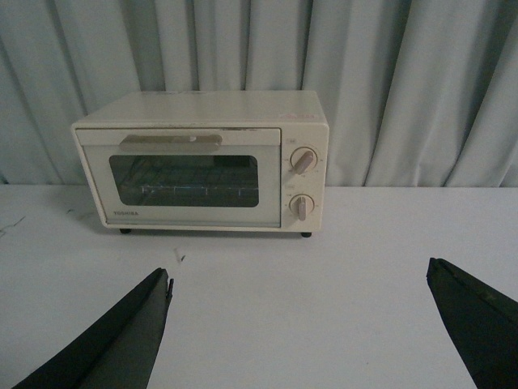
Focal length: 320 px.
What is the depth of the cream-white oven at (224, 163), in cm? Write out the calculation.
Physical size ≈ 33.6 cm
Opposite edges: (82, 163), (325, 163)
Size in the image = 325 − 82 = 243 px
Depth = focal length × physical size ÷ size in the image = 320 × 33.6 ÷ 243 = 44.2 cm
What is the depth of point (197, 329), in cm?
38.8
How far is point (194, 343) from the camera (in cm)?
37.2
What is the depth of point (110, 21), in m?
0.491
